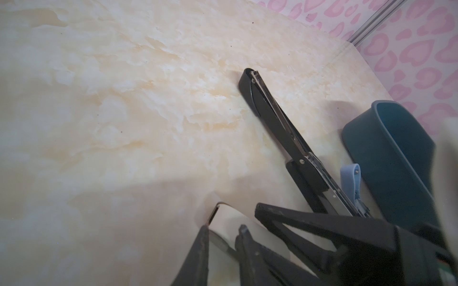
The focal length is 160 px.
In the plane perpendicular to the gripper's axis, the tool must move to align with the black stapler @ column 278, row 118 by 7.6cm to the right and 1.9cm up.
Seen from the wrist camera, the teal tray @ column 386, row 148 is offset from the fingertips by 24.4cm to the right.
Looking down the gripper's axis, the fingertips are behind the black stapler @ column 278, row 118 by 14.1cm.
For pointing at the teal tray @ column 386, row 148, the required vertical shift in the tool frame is down.
